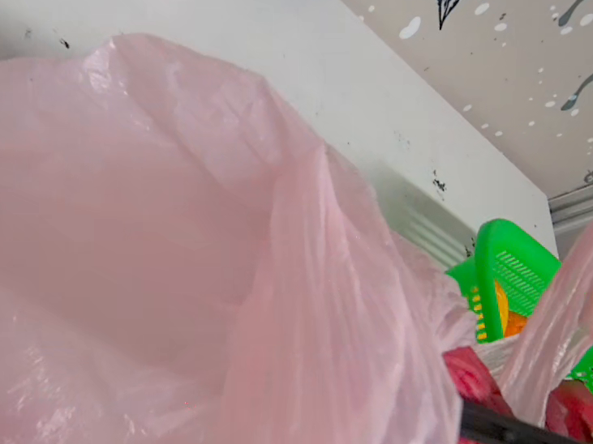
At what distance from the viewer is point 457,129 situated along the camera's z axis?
0.777 metres

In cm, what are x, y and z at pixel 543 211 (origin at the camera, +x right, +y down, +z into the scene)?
(35.8, -0.8, 92.0)

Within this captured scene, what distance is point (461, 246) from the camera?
0.670m

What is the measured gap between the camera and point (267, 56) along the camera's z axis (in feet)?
1.629

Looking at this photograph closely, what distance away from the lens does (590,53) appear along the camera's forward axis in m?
0.758

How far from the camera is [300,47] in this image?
1.784 feet

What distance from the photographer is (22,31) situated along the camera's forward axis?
0.308m

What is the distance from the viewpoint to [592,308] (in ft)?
0.691

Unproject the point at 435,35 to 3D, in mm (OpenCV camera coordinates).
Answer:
(153, -203, 714)

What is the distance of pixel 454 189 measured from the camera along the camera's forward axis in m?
0.706

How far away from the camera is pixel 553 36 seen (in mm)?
733
